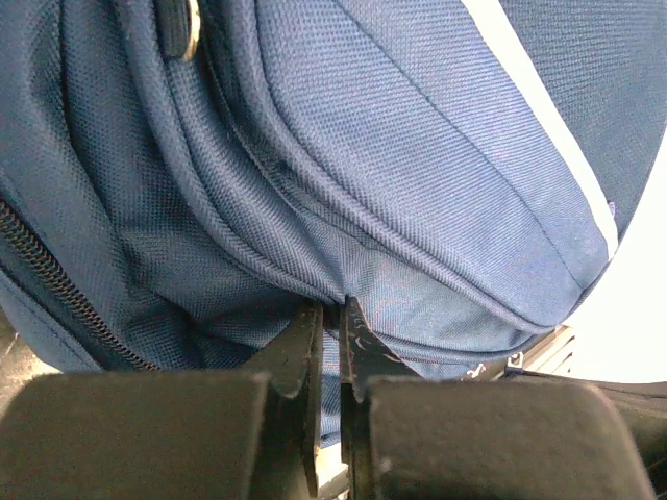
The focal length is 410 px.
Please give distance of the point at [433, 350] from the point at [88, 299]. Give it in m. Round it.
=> 0.13
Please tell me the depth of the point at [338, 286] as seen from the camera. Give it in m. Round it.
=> 0.13
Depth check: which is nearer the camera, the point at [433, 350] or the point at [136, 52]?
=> point at [136, 52]
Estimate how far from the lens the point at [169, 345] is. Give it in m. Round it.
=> 0.12
